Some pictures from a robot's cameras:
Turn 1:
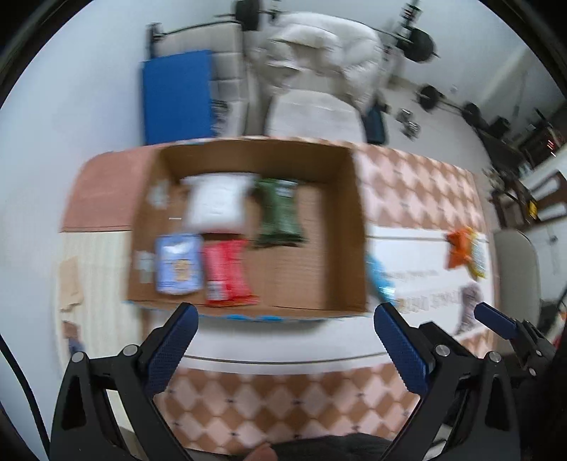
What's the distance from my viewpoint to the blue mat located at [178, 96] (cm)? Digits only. 61.0
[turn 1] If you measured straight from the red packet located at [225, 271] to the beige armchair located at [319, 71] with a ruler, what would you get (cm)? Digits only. 96.8
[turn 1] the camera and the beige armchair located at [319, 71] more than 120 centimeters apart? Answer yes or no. no
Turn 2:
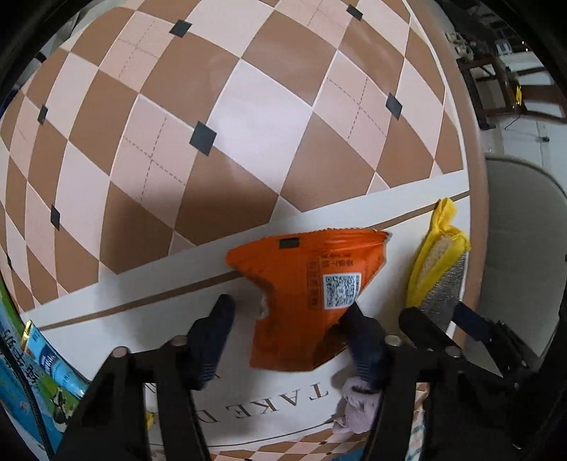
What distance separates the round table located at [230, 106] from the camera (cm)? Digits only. 10.3
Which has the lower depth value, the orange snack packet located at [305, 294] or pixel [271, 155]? orange snack packet located at [305, 294]
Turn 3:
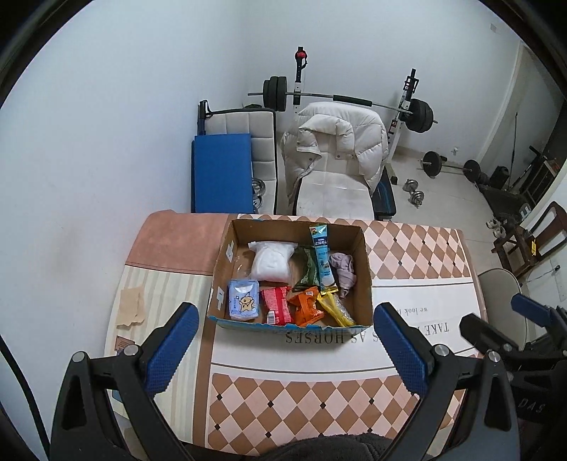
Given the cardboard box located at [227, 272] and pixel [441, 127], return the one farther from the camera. pixel [441, 127]
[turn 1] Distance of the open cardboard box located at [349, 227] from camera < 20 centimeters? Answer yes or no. no
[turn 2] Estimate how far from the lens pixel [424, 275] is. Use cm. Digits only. 13.2
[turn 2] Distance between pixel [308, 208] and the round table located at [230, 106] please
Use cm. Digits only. 7.6
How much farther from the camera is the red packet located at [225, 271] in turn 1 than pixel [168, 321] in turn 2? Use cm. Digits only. 18.7
